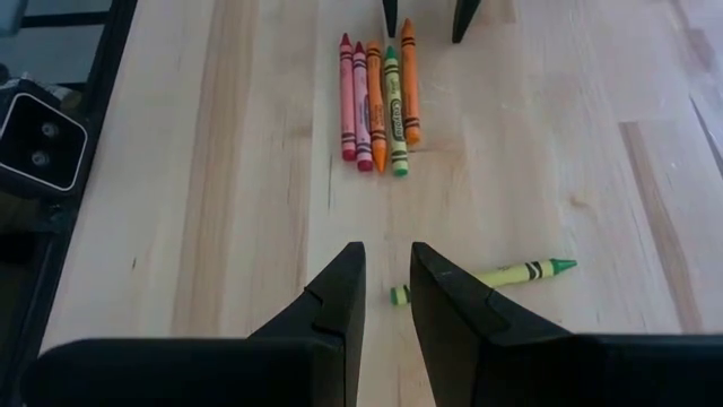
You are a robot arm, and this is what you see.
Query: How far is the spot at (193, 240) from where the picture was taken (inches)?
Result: Approx. 8.0 inches
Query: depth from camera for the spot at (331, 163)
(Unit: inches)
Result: Approx. 8.4 inches
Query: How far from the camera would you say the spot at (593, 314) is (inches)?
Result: Approx. 6.8 inches
